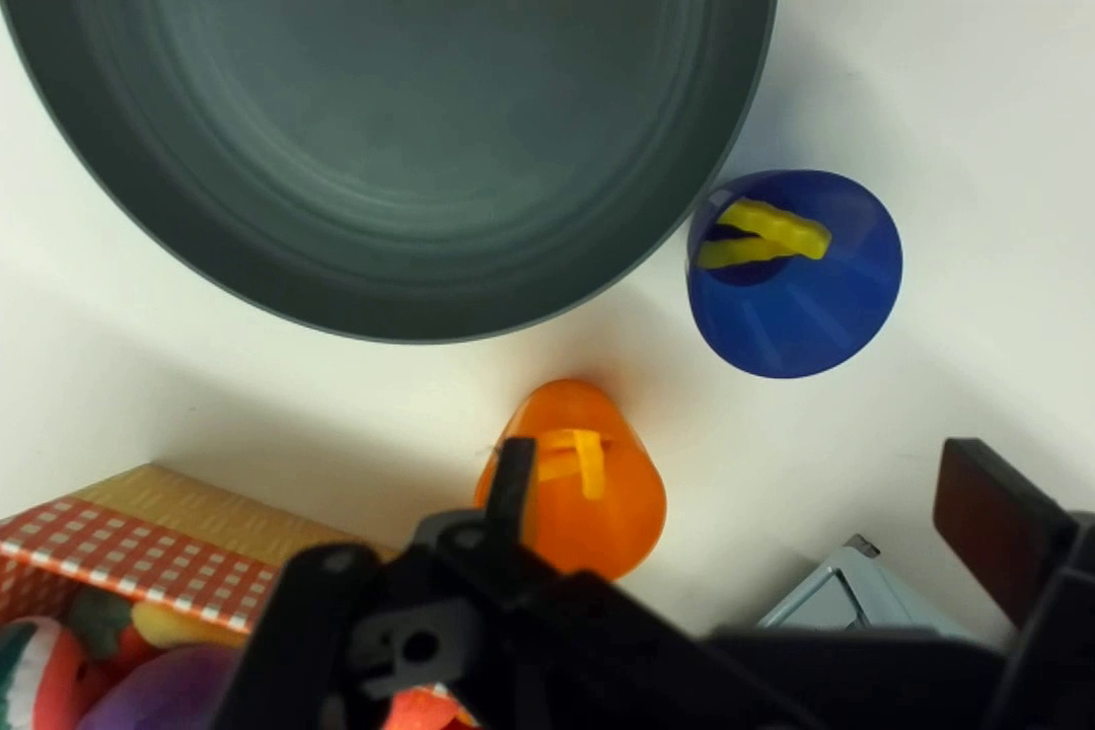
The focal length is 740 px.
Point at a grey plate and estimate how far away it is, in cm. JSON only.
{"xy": [395, 163], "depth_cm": 29.9}
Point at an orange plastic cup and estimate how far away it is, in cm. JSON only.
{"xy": [601, 528], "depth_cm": 33.2}
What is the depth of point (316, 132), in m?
0.292
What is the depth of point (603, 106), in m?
0.295
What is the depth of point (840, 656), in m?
0.092
